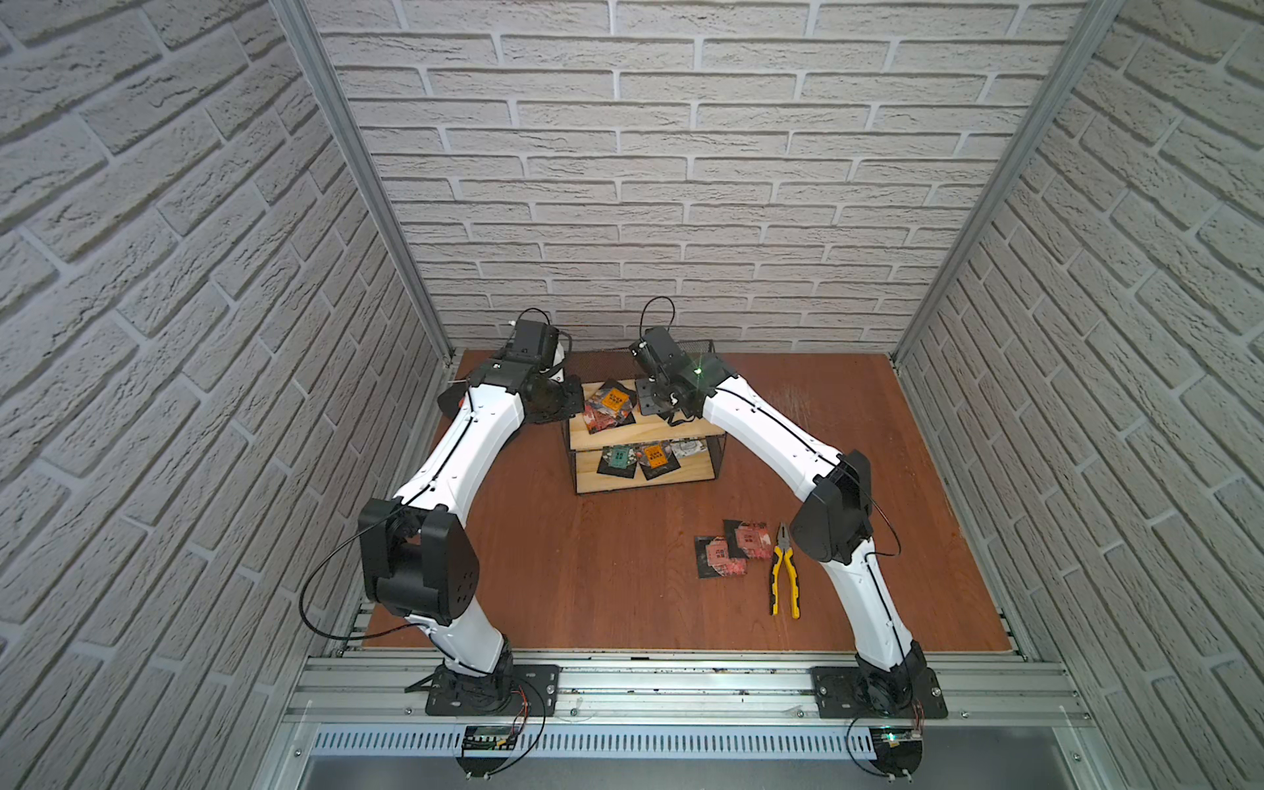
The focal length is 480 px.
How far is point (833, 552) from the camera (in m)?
0.58
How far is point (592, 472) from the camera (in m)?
0.99
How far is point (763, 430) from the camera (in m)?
0.60
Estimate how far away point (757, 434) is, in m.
0.60
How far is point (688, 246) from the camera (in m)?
1.04
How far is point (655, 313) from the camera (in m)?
1.17
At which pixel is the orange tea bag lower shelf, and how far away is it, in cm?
(656, 459), 100.3 cm
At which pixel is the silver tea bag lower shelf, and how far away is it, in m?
(684, 447), 1.026 m
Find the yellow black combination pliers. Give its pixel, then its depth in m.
(780, 557), 0.881 m
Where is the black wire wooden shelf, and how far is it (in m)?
(611, 446), 0.863 m
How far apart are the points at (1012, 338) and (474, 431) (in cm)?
95.0
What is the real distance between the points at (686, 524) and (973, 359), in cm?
69.2
